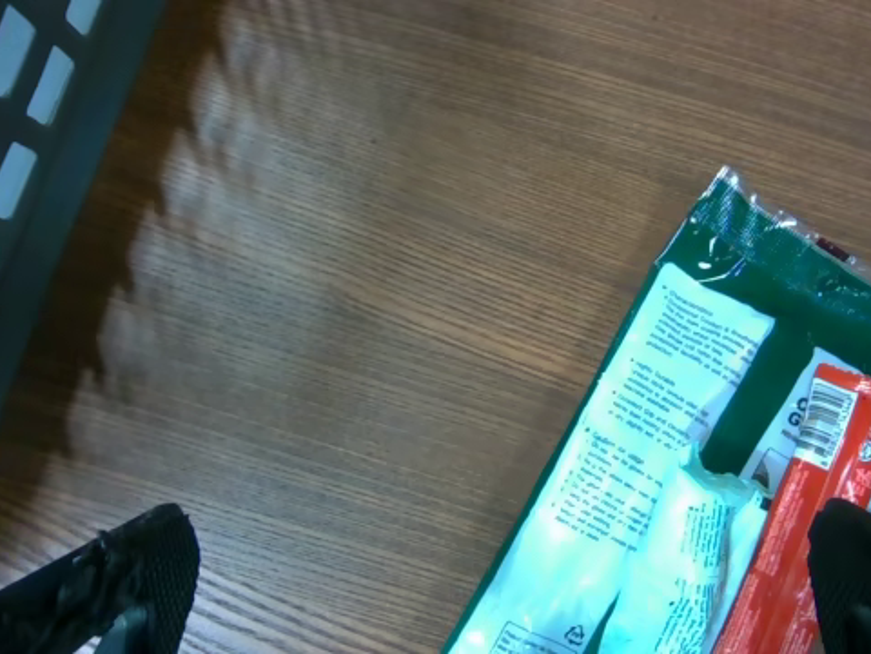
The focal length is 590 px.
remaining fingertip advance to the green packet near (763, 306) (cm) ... 15
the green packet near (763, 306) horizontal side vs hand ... right
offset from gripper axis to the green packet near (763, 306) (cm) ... 11 right and 3 down
